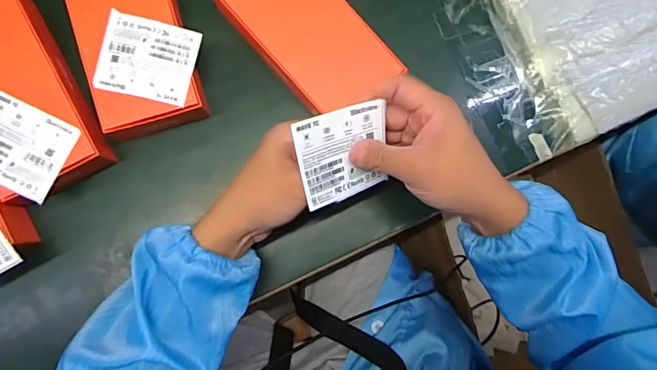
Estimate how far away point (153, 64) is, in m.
0.363
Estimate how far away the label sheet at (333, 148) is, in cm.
32.2
